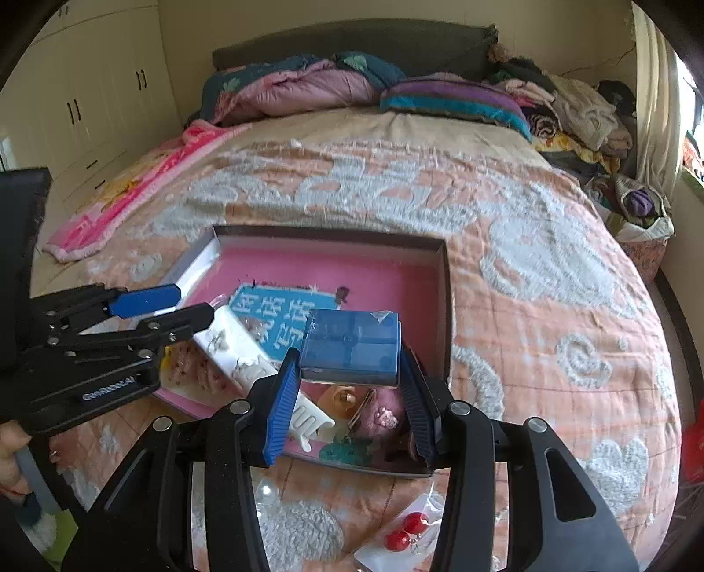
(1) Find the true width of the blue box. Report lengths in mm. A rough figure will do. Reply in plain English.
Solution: Looks like 39 millimetres.
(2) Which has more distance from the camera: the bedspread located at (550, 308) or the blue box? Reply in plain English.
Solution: Looks like the bedspread.
